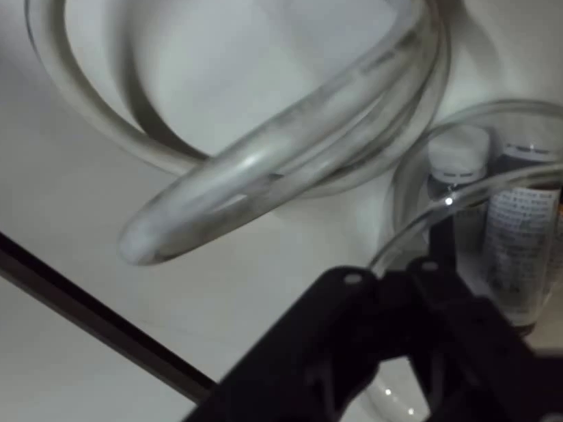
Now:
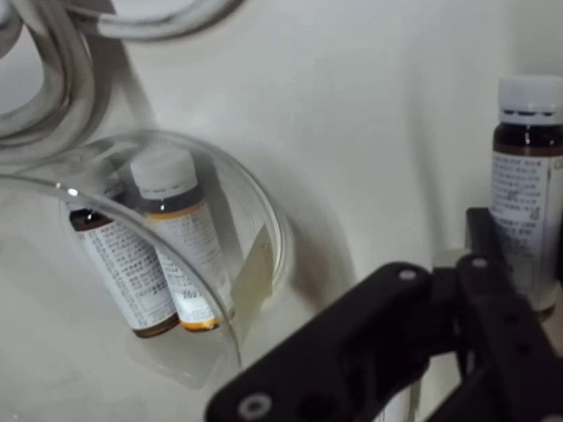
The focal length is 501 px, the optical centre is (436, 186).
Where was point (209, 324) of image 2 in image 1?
out of view
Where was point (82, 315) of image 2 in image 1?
hidden
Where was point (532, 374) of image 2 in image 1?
on the gripper
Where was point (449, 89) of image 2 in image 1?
out of view
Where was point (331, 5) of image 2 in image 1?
out of view
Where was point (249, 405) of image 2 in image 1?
on the gripper
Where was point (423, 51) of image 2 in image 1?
out of view
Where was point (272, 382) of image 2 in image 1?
on the gripper
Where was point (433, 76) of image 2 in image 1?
out of view
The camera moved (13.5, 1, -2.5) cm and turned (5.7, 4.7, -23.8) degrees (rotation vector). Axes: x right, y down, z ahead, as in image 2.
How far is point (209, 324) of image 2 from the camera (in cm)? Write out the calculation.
In image 1: out of view, so can't triangulate
Estimated depth ≈ 21.8 cm
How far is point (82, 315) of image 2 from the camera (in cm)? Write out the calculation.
In image 1: hidden, so can't triangulate
Estimated depth ≈ 25.2 cm
